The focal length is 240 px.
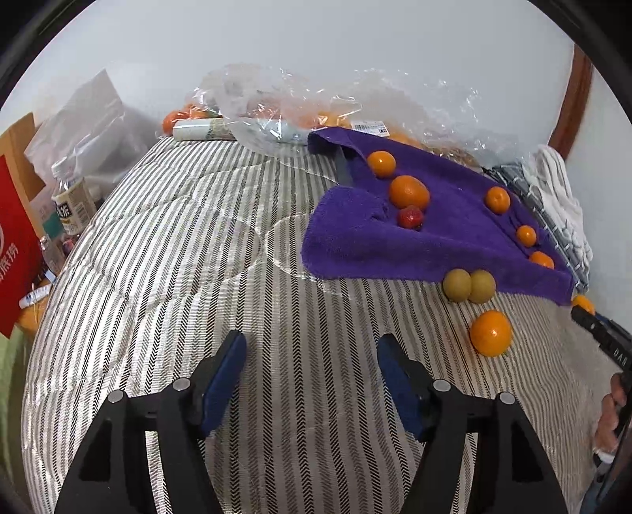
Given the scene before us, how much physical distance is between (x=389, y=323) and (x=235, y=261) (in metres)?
0.106

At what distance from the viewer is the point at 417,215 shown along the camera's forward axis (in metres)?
0.187

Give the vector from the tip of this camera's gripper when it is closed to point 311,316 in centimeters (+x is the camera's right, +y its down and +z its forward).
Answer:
(0.0, -1.1, 0.7)

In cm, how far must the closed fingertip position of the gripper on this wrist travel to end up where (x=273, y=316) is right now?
2.4

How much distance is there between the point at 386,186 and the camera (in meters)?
0.246

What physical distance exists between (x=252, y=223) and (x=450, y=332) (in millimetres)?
165

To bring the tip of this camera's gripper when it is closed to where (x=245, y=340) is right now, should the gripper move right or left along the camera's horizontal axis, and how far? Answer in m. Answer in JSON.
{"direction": "left", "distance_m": 0.032}

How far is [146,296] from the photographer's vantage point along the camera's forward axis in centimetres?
12.4

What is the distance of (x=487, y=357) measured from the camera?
13.5cm

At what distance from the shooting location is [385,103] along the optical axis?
0.319 metres

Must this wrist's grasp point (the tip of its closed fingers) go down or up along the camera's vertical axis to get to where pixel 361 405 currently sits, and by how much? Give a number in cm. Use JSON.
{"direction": "down", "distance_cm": 3.1}

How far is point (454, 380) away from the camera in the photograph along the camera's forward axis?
0.122 meters

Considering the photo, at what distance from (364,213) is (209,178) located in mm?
162

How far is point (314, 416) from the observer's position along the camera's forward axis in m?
0.102

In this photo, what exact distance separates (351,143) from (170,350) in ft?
0.775

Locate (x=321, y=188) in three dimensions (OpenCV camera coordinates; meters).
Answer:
(0.009, -0.085, 0.228)

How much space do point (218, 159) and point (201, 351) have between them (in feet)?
0.719

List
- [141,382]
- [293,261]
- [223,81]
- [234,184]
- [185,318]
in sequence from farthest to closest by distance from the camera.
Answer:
[223,81] > [234,184] > [293,261] > [185,318] > [141,382]

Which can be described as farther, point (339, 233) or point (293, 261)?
point (293, 261)

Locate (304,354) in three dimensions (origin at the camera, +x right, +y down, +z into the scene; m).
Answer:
(-0.004, 0.042, 0.122)

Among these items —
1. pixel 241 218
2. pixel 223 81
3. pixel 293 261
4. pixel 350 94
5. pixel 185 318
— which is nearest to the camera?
pixel 185 318

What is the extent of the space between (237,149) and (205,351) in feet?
0.806

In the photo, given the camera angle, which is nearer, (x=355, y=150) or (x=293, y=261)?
(x=293, y=261)

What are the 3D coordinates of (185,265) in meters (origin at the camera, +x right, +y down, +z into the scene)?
(-0.083, -0.006, 0.143)

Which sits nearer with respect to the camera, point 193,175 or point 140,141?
point 193,175

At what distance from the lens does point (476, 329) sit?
0.135 m

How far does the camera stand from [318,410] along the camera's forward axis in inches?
4.09
